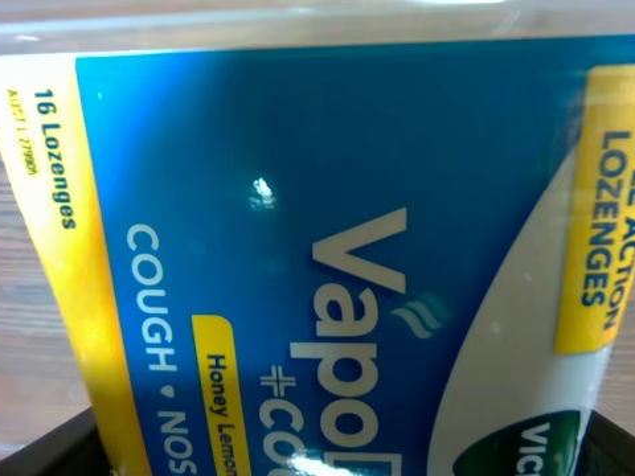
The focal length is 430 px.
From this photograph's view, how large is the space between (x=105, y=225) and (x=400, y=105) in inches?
1.54

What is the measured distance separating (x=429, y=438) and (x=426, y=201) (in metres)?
0.034

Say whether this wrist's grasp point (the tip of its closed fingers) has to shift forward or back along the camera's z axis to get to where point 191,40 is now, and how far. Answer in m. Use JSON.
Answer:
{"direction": "forward", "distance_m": 0.072}

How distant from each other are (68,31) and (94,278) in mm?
166

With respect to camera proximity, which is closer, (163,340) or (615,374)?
(163,340)

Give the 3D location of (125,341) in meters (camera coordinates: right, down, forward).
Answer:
(-0.027, 0.014, 0.061)

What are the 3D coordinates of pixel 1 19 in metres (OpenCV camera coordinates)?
(-0.130, -0.091, 0.182)

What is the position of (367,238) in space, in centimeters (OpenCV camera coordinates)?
(0.6, 0.0, 5.1)

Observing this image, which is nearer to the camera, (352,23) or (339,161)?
(339,161)

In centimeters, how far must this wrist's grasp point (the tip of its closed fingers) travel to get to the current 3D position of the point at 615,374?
15.0

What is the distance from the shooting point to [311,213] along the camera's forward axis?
0.051m

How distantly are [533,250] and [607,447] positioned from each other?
33mm

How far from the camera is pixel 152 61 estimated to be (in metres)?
0.048

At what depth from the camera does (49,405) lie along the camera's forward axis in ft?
0.773

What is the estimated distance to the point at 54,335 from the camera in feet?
0.730

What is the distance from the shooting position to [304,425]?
0.061m

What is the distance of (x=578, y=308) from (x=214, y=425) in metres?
0.052

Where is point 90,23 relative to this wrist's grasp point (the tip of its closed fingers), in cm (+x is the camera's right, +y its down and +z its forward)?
(-9.5, -12.1, 8.0)

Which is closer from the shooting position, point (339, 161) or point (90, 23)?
point (339, 161)

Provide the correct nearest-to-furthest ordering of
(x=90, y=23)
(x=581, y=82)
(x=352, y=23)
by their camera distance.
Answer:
(x=581, y=82) < (x=352, y=23) < (x=90, y=23)

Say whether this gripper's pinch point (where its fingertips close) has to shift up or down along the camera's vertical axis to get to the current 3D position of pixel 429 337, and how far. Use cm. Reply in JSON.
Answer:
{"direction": "up", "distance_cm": 2.2}

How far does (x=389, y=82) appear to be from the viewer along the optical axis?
4.6cm

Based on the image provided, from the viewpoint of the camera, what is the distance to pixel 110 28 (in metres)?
0.174

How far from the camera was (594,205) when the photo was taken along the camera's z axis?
47mm

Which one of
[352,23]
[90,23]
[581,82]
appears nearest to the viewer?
[581,82]

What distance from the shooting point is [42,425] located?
24.0 cm

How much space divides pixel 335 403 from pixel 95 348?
0.035 meters
